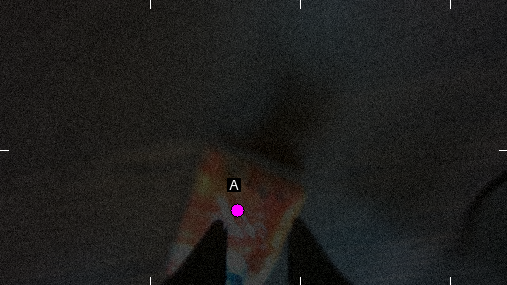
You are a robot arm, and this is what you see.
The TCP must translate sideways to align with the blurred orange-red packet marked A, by 0.8cm to the left.
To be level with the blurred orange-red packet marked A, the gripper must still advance 2.9cm.
